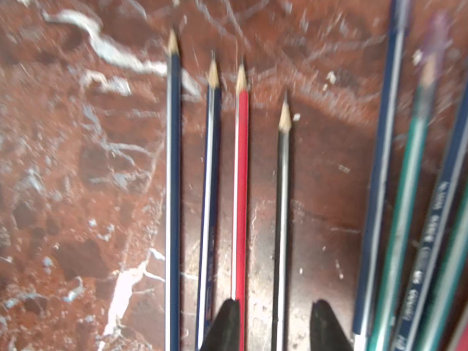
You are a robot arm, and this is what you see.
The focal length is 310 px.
Prompt: What's the forward offset of the black pencil at (x=283, y=220) from the fingertips along the tool axis? Use meters. Roughly is fine.
Response: 0.06

